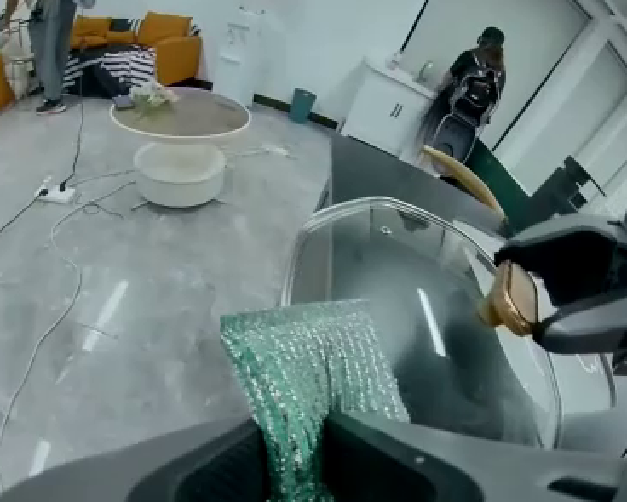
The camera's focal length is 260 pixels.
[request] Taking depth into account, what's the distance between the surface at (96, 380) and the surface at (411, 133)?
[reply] 269.9 centimeters or so.
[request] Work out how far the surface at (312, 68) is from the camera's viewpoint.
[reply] Estimated at 232.2 centimeters.
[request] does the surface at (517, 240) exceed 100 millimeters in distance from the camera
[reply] yep
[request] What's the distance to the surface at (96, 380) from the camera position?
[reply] 59.6 centimeters or so.
